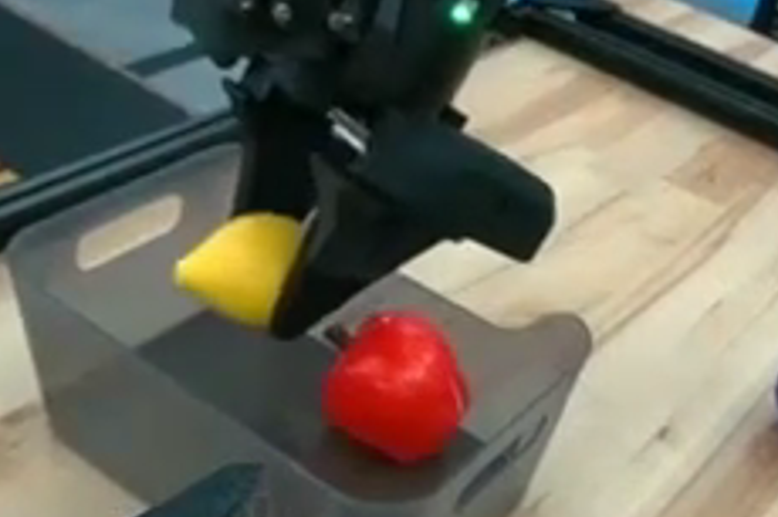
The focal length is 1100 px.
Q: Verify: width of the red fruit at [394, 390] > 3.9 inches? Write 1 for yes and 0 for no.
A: 0
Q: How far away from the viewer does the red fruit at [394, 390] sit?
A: roughly 43.0 centimetres
